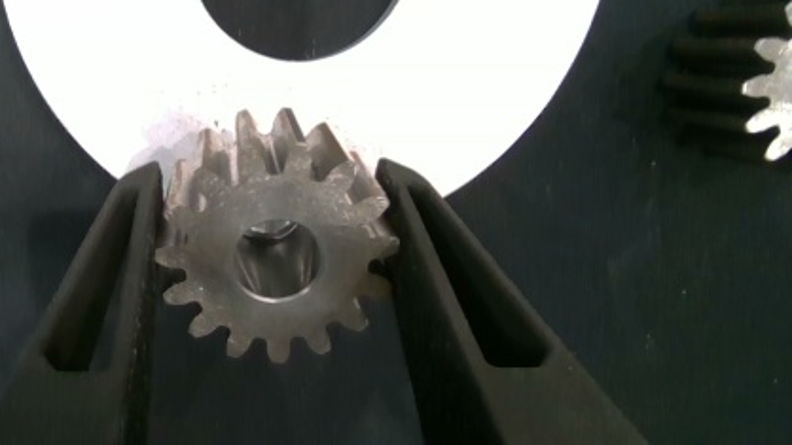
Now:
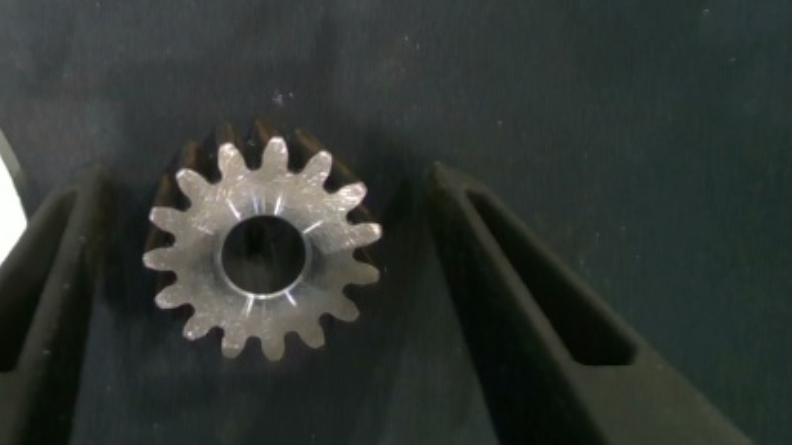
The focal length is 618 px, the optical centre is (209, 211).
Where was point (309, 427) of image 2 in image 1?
[685, 284]
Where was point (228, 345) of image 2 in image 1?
[767, 150]
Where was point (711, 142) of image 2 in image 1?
out of view
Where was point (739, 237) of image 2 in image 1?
out of view
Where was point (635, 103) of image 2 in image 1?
out of view
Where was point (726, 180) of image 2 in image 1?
out of view
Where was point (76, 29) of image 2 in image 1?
out of view
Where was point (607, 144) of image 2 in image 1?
out of view
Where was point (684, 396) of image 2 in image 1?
on the gripper
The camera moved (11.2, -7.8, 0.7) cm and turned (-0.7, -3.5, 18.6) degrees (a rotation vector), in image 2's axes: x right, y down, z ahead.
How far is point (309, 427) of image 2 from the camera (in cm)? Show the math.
Match in image 1: (685, 284)
Lens distortion: small
Corrected for the turn = (685, 284) rotated by (0.7, 3.5, -18.6) degrees = (745, 110)
Shift in x = 745 − 309 = 436 px
Pixels from centre = 745 − 209 = 536 px
Depth = (focal length × move right − pixels from centre × move ahead) / shift = (618 × 11.2 − 536 × 0.7) / 436 = (6921.6 − 375.2) / 436 = 6546.4 / 436 = 15.0 cm
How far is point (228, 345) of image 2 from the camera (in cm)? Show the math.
Match in image 1: (767, 150)
Lens distortion: small
Corrected for the turn = (767, 150) rotated by (0.7, 3.5, -18.6) degrees = (787, -53)
Shift in x = 787 − 228 = 559 px
Pixels from centre = 787 − 209 = 578 px
Depth = (focal length × move right − pixels from centre × move ahead) / shift = (618 × 11.2 − 578 × 0.7) / 559 = (6921.6 − 404.6) / 559 = 6517 / 559 = 11.7 cm
